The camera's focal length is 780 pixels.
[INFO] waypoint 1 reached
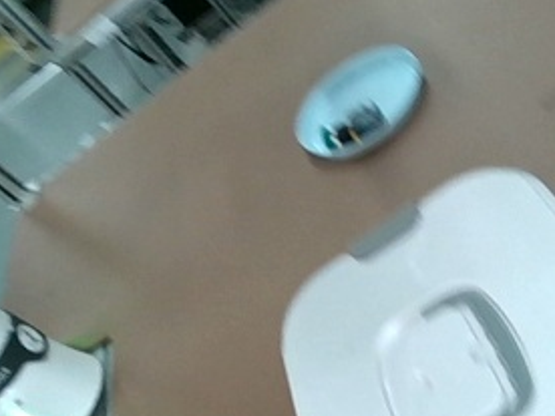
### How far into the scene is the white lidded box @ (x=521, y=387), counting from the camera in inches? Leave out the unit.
18.3

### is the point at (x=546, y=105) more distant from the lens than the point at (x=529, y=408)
yes

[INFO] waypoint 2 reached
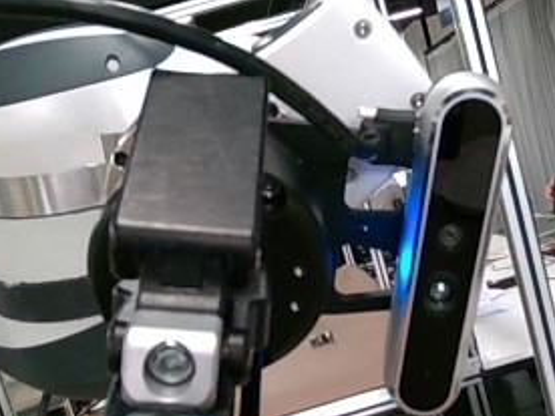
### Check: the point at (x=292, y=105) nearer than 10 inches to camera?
yes

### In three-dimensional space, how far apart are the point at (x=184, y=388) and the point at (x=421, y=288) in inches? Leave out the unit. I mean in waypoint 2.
4.1

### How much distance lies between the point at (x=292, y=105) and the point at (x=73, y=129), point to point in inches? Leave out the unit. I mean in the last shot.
4.5

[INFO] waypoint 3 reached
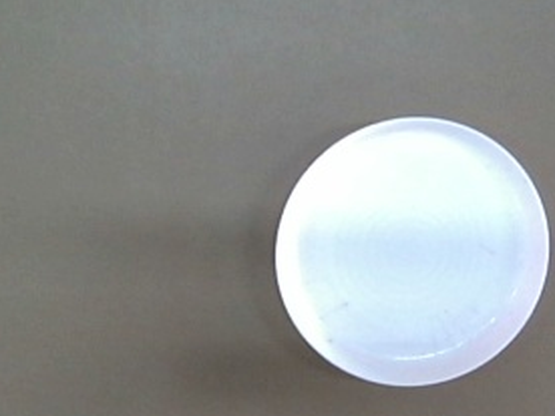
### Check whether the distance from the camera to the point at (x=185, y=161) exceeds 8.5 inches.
yes

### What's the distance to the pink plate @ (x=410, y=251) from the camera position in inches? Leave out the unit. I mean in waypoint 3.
21.2

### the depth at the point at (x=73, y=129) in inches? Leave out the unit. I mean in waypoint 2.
11.4

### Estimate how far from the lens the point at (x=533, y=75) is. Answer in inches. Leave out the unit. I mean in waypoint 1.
35.0

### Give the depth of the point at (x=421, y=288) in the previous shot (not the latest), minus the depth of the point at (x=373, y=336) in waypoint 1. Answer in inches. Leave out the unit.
-13.8

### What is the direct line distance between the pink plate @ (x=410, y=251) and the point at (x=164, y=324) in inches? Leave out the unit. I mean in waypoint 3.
7.1

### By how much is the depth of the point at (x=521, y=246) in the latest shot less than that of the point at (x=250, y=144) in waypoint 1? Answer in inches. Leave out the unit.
25.4

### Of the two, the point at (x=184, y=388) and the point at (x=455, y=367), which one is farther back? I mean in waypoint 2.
point at (x=455, y=367)

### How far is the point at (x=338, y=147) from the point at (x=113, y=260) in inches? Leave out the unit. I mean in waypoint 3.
6.8

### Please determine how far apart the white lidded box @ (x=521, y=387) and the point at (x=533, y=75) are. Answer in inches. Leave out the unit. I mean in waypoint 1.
20.3

